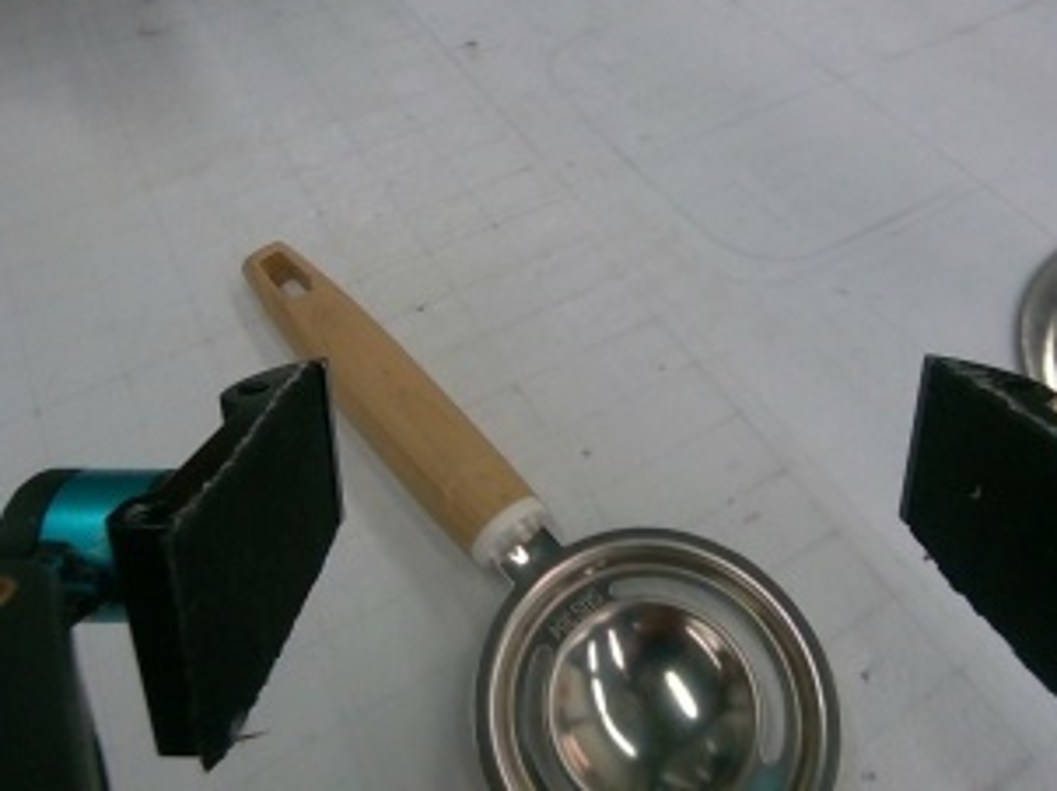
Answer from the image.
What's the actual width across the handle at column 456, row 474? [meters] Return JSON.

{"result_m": 0.022}

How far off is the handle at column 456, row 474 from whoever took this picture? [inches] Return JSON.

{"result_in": 6.8}

